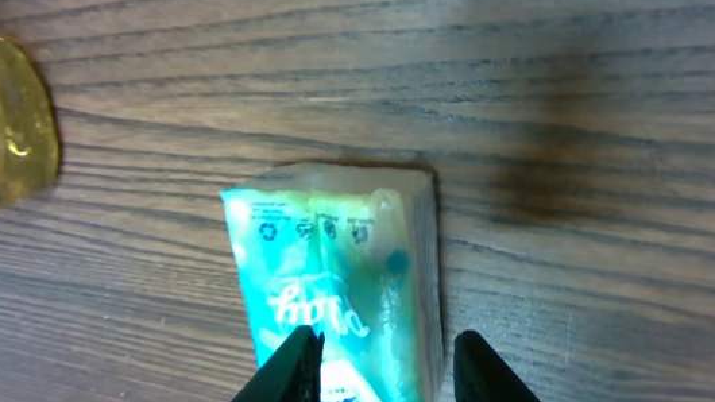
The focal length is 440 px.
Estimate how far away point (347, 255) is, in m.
0.09
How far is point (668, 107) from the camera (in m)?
0.10
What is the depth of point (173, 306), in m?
0.16
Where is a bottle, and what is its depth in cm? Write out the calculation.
Location: (15, 139)
Opposite edges: (15, 46), (15, 200)
Size in the image = 200 − 46 = 154 px
Physical size ≈ 5.0 cm
Depth = focal length × physical size ÷ size in the image = 440 × 5.0 ÷ 154 = 14.3 cm
